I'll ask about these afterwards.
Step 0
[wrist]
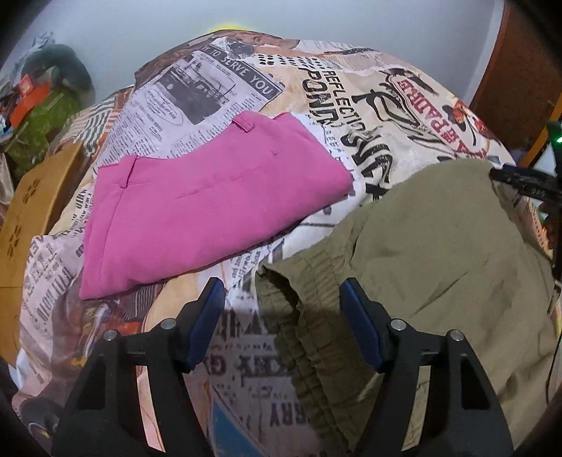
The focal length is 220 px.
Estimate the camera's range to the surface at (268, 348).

11.2 cm.

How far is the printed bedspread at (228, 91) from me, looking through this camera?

29.2 cm.

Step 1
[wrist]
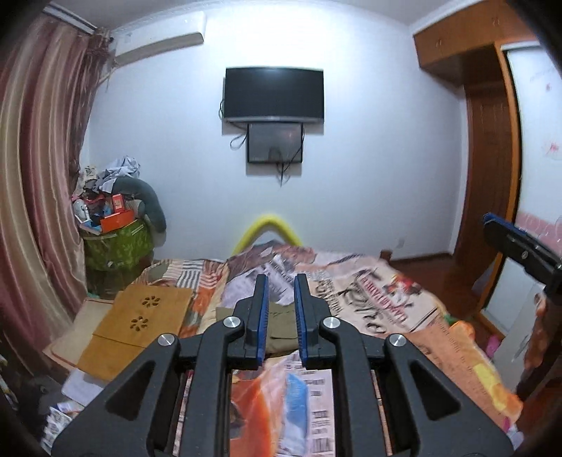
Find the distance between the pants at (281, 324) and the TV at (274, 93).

145.8 cm.

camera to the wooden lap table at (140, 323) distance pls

58.6 cm.

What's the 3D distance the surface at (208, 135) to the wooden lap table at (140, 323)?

134.7 cm.

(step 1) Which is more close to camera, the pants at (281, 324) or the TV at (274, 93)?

The pants.

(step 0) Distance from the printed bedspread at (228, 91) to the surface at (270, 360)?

35.6 cm.

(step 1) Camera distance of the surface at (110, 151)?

135.5 cm.

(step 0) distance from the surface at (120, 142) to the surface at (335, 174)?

30.5 cm.

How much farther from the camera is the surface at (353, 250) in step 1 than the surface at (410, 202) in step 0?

174.6 cm.

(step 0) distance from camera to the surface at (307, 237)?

13.9 cm.

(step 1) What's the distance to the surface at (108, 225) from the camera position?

109.1 cm.

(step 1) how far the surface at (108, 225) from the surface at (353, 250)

198.5 cm.

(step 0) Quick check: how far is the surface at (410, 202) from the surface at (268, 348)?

13.9 cm.

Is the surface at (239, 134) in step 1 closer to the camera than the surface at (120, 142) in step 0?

No.

